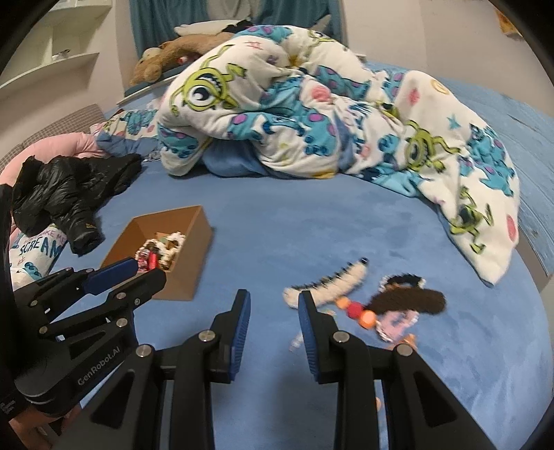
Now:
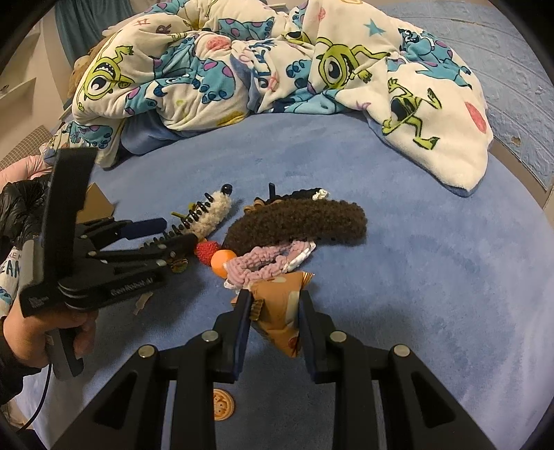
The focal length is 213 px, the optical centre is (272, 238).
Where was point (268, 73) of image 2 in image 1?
[364, 141]
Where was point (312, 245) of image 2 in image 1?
[417, 313]
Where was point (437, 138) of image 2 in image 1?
[484, 246]
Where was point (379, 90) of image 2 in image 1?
[450, 188]
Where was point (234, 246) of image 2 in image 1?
[377, 309]
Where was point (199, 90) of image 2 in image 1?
[303, 139]
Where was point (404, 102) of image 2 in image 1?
[471, 213]
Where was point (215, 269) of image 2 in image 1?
[364, 322]
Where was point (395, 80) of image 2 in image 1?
[466, 189]
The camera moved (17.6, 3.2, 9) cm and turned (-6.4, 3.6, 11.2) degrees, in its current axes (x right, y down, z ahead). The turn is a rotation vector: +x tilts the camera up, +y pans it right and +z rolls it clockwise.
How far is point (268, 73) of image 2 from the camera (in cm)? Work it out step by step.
In image 1: (364, 141)
Lens distortion: too large to triangulate
Depth ≈ 41.3 cm
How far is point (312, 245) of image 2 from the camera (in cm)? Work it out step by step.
In image 1: (417, 313)
Lens distortion: too large to triangulate
Depth ≈ 17.7 cm
